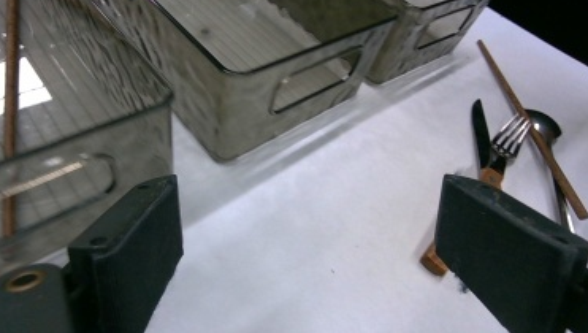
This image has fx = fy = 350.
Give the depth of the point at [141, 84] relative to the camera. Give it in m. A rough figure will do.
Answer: 0.18 m
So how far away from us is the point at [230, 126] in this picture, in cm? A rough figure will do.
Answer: 20 cm
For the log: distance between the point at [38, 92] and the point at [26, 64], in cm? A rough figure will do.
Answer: 3 cm
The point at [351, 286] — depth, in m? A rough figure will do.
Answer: 0.20 m
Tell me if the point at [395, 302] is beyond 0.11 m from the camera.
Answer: yes
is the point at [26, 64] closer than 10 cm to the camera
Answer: no
